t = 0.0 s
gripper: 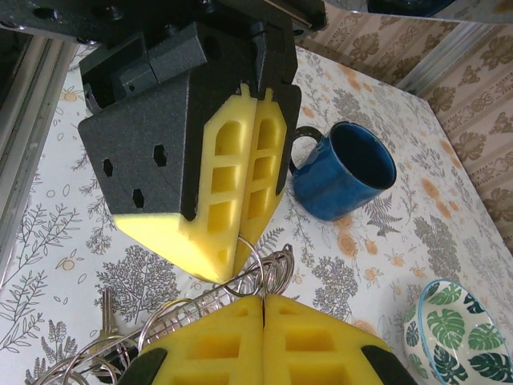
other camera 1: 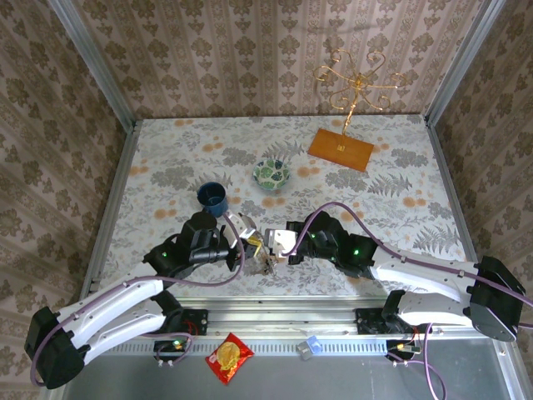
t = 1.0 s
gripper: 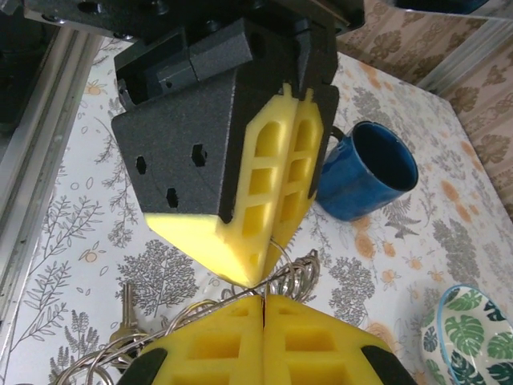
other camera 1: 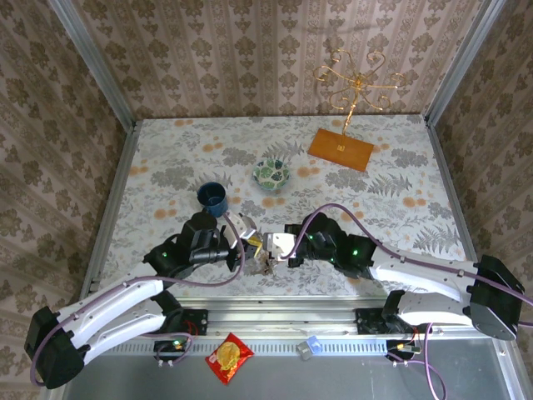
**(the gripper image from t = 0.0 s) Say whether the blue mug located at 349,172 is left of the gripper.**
No.

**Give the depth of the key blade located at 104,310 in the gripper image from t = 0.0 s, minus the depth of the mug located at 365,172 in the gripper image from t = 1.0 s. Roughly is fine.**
-0.07 metres.

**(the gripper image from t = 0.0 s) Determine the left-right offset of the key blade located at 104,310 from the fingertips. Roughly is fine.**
0.11 metres to the left.

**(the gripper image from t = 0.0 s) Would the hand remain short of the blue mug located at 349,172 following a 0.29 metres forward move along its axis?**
No.

